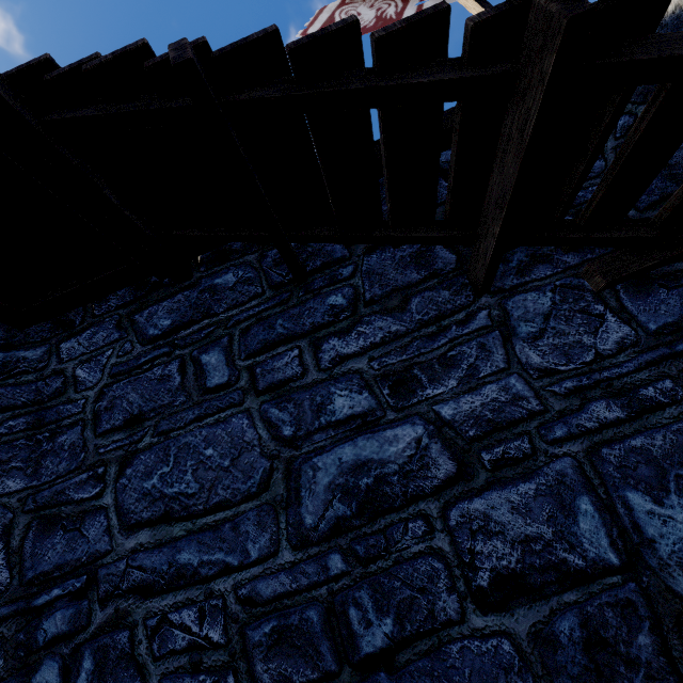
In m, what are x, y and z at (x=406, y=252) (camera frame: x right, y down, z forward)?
(0.55, -0.76, 2.92)

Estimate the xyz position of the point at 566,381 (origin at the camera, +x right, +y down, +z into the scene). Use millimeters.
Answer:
(1497, 267, 2275)

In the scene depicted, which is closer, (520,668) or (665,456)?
(520,668)

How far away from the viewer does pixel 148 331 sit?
3135 millimetres

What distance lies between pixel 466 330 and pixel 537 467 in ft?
3.31

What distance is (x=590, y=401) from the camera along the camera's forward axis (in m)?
2.20

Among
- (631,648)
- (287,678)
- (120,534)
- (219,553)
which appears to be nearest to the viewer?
(631,648)

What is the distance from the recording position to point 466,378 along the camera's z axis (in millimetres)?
2410

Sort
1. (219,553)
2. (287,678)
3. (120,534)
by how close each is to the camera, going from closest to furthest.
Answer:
(287,678)
(219,553)
(120,534)

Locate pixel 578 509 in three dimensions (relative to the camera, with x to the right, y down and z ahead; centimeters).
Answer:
(139, 98, 199)

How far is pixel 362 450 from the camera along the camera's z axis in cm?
236

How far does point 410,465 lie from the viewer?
226 centimetres

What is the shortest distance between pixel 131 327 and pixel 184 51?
2.42 m

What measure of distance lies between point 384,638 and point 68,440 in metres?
2.82

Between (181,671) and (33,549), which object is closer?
(181,671)

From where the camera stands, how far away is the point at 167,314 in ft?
10.4

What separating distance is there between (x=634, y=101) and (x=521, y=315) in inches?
77.9

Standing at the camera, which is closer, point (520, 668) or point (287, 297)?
point (520, 668)

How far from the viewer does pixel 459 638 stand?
1.87 m

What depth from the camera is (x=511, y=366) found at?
2383mm

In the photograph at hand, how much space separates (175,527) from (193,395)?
3.12ft

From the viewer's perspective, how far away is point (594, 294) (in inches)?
97.1

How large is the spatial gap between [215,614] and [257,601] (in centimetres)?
29
